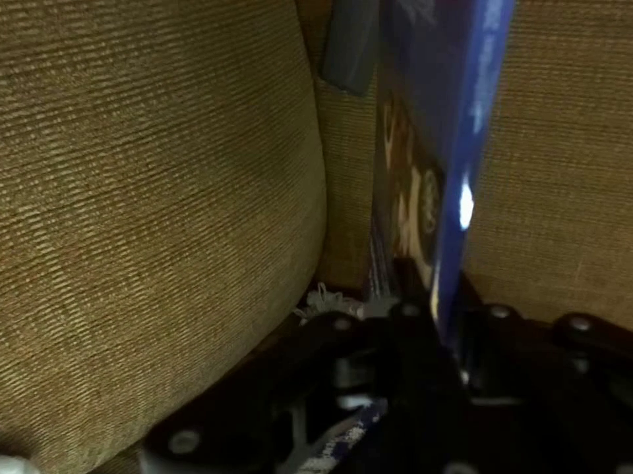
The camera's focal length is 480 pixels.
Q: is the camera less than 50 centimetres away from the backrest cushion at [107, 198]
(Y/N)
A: Y
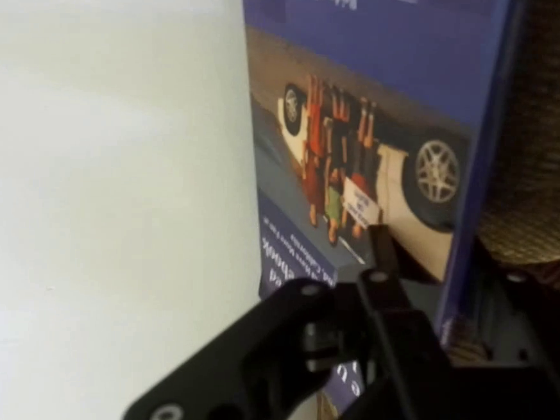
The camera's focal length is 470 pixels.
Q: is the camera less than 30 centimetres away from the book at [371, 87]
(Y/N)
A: Y
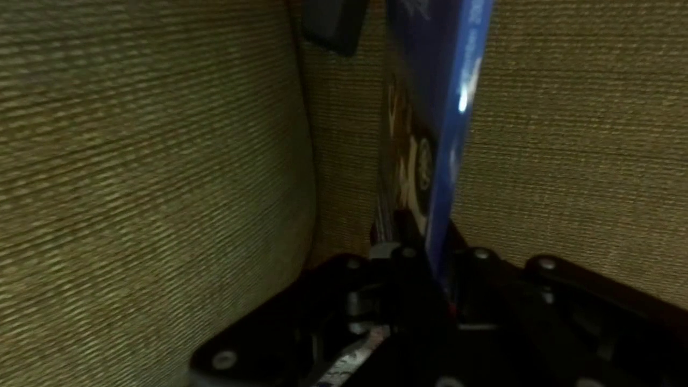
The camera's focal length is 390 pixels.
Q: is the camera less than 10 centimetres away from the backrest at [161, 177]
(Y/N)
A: N
